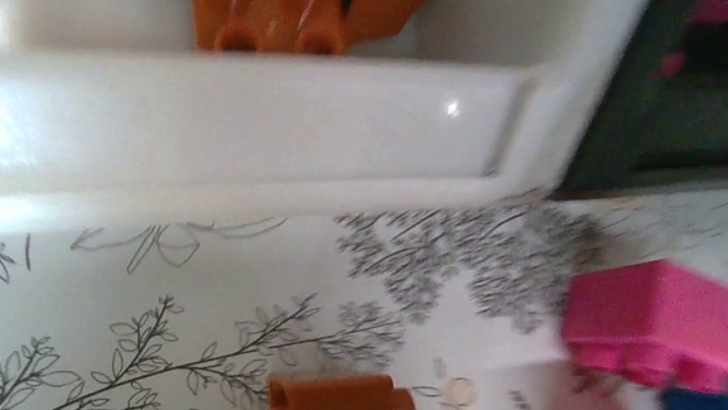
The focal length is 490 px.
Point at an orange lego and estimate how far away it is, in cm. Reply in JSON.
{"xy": [249, 10], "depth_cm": 10.0}
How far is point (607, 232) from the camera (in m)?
0.15
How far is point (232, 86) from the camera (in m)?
0.07
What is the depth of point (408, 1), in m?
0.11
